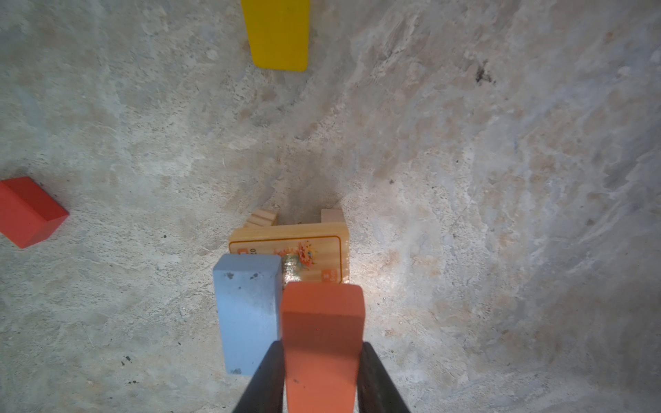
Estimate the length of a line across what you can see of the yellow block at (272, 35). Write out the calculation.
Physical span ≈ 2.9 cm
Opposite edges: (248, 35), (308, 35)
Apparent span = 308 - 248 = 60 px
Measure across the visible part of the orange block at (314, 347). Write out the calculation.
Physical span ≈ 2.8 cm
Opposite edges: (283, 347), (361, 347)
Apparent span = 361 - 283 = 78 px
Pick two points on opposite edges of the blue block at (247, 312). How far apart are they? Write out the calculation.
Physical span ≈ 6.1 cm
Opposite edges: (247, 254), (247, 374)
Apparent span = 374 - 254 = 120 px
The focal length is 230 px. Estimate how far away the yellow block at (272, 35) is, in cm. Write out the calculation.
Depth = focal length * physical span / apparent span = 230 * 2.9 / 60 = 11.1 cm
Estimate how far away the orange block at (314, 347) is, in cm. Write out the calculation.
Depth = focal length * physical span / apparent span = 230 * 2.8 / 78 = 8.3 cm
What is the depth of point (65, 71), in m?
0.128
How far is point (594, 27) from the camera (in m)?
0.121
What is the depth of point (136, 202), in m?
0.153
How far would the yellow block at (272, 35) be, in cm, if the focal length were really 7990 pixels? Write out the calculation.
Depth = focal length * physical span / apparent span = 7990 * 2.9 / 60 = 386.2 cm
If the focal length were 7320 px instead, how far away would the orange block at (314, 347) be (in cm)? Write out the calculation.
Depth = focal length * physical span / apparent span = 7320 * 2.8 / 78 = 262.8 cm
